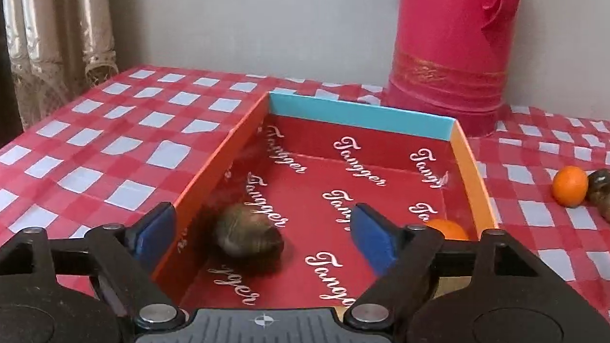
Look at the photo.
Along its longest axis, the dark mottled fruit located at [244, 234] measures 4.3 centimetres.
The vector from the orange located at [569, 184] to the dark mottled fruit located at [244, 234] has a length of 29.3 centimetres.
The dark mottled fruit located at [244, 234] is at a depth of 20.1 centimetres.
